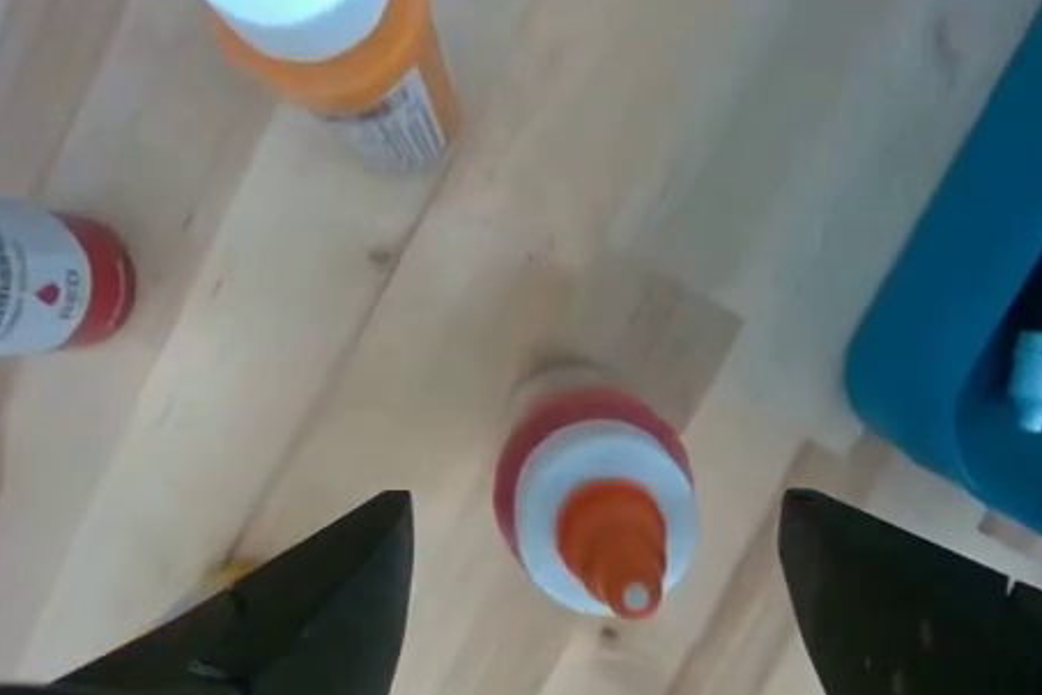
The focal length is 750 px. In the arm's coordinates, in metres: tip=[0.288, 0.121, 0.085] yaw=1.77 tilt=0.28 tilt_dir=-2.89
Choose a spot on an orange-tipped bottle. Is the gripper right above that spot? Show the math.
Orange-tipped bottle: pixel (596, 505)
Spot straight below the gripper: (613, 532)
Error right in the image: about -0.003 m
Error up in the image: about 0.005 m
Image right, in the arm's axes = (cos(yaw), sin(yaw)) = (cos(1.77), sin(1.77)) = (-0.198, 0.980)
Image up, in the arm's axes = (-sin(yaw), cos(yaw)) = (-0.980, -0.198)
Move = error right * image right + error up * image up = -0.003 * (-0.198, 0.980) + 0.005 * (-0.980, -0.198) = (-0.004, -0.004) m
Goal = tip + move = (0.288, 0.121) + (-0.004, -0.004) = (0.284, 0.117) m
Distance to move = sqrt((-0.004)^2 + (-0.004)^2) = 0.006 m
Lined up (within 0.02 m)? 0.006 < 0.02, so yes
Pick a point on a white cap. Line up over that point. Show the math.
White cap: pixel (330, 49)
Spot straight below the gripper: (613, 532)
Error right in the image: about -0.042 m
Error up in the image: about 0.071 m
Image right, in the arm's axes = (cos(yaw), sin(yaw)) = (cos(1.77), sin(1.77)) = (-0.198, 0.980)
Image up, in the arm's axes = (-sin(yaw), cos(yaw)) = (-0.980, -0.198)
Move = error right * image right + error up * image up = -0.042 * (-0.198, 0.980) + 0.071 * (-0.980, -0.198) = (-0.061, -0.055) m
Goal = tip + move = (0.288, 0.121) + (-0.061, -0.055) = (0.227, 0.066) m
Distance to move = sqrt((-0.061)^2 + (-0.055)^2) = 0.082 m
Already lined up (within 0.02 m)? 0.082 >= 0.02, so no
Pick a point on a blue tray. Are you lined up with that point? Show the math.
Blue tray: pixel (937, 387)
Spot straight below the gripper: (613, 532)
Error right in the image: about 0.070 m
Error up in the image: about 0.019 m
Image right, in the arm's axes = (cos(yaw), sin(yaw)) = (cos(1.77), sin(1.77)) = (-0.198, 0.980)
Image up, in the arm's axes = (-sin(yaw), cos(yaw)) = (-0.980, -0.198)
Move = error right * image right + error up * image up = 0.070 * (-0.198, 0.980) + 0.019 * (-0.980, -0.198) = (-0.032, 0.065) m
Goal = tip + move = (0.288, 0.121) + (-0.032, 0.065) = (0.256, 0.186) m
Distance to move = sqrt((-0.032)^2 + 0.065^2) = 0.072 m
Lined up (within 0.02 m)? 0.072 >= 0.02, so no
